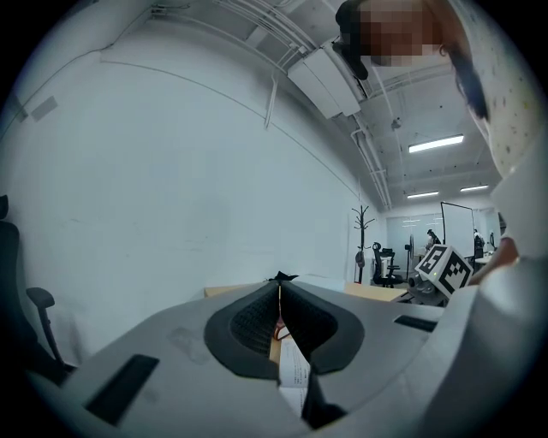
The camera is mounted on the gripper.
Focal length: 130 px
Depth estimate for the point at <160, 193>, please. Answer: Around 52.8 centimetres.
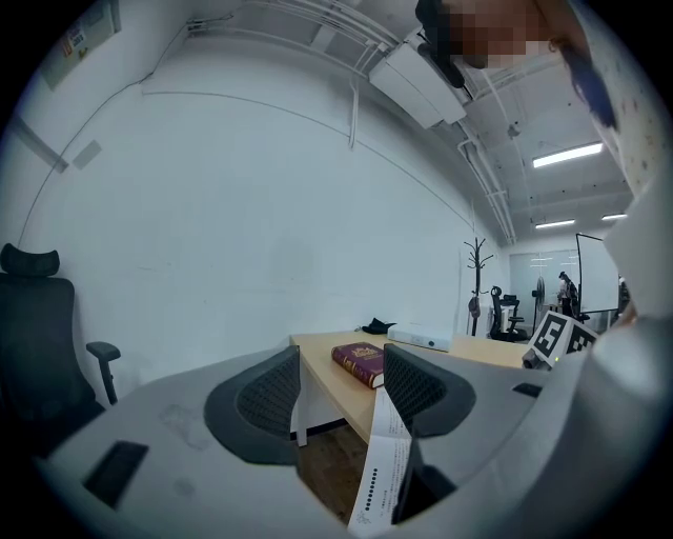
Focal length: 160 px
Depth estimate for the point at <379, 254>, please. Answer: Around 107.0 centimetres.
